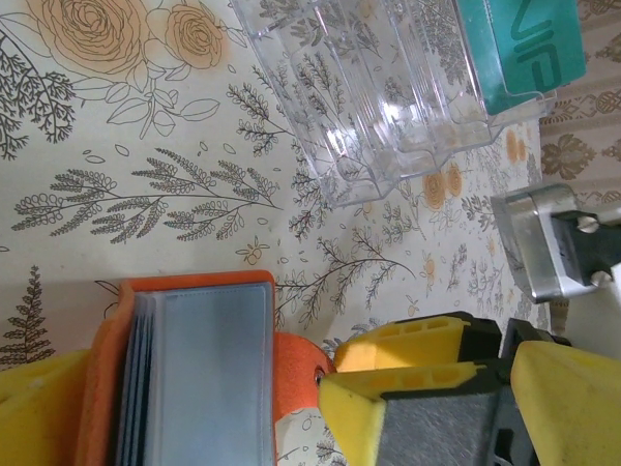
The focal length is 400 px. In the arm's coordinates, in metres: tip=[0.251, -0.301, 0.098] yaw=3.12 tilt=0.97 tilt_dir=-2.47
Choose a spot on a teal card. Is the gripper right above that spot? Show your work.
Teal card: pixel (520, 16)
Where the gripper would land: (155, 331)
Error right in the picture: about 0.144 m
Error up in the picture: about 0.145 m
Picture right, in the arm's axes = (cos(yaw), sin(yaw)) = (cos(3.12), sin(3.12)) = (-1.000, 0.022)
Picture up, in the arm's axes = (-sin(yaw), cos(yaw)) = (-0.022, -1.000)
Move = error right * picture right + error up * picture up = 0.144 * (-1.000, 0.022) + 0.145 * (-0.022, -1.000) = (-0.147, -0.142) m
Target = tip + move = (0.251, -0.301) + (-0.147, -0.142) = (0.104, -0.443) m
Length of the move = sqrt((-0.147)^2 + (-0.142)^2) = 0.204 m
Lined up (within 0.02 m)? 0.204 >= 0.02, so no
